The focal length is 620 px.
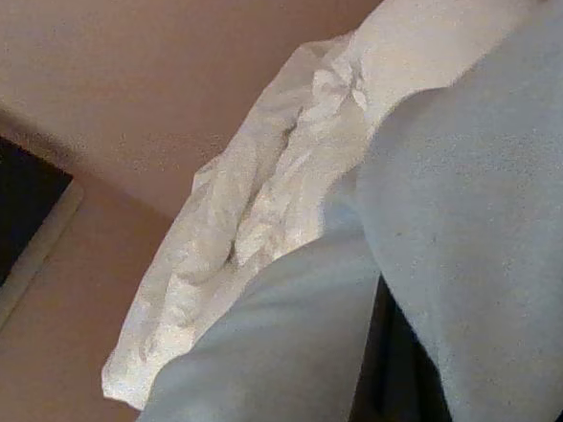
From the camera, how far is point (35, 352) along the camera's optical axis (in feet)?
7.78

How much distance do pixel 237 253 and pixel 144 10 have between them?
1.11m

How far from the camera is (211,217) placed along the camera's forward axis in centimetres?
148.0

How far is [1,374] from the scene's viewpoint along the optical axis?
7.476 ft

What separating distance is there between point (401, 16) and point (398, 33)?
39 millimetres

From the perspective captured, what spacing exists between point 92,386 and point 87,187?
2.768 ft

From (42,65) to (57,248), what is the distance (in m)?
0.67

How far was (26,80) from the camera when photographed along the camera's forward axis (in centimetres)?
251.4

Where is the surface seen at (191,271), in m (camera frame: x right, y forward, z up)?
(-0.197, 1.472, -0.139)

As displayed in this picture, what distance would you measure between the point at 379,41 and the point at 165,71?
58.80 inches

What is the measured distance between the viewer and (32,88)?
100.01 inches

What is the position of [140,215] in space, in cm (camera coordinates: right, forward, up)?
(-59.3, 288.3, -2.7)

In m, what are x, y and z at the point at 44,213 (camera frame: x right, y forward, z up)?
(-0.891, 2.633, -0.019)

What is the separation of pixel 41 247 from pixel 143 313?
3.616 feet

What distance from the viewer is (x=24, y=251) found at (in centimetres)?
252.3

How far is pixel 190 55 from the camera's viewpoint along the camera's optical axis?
229.3 cm

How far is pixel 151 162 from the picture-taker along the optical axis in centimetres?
271.3

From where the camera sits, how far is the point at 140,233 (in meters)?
2.84
